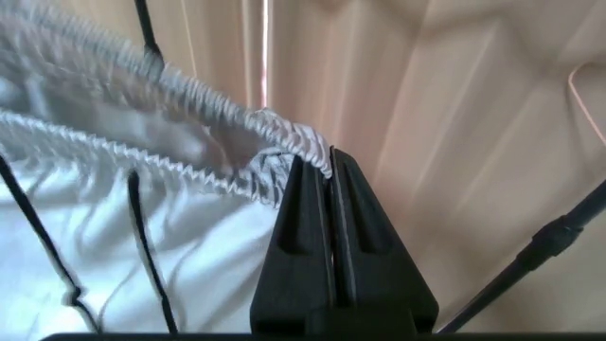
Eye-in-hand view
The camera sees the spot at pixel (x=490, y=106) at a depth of 18.9 in.
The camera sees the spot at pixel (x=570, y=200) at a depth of 20.5 in.
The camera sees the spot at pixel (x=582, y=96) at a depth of 16.4 in.
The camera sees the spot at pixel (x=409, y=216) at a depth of 29.7 in.
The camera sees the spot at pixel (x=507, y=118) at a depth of 18.9 in.
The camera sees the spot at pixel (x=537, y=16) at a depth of 15.0 in.
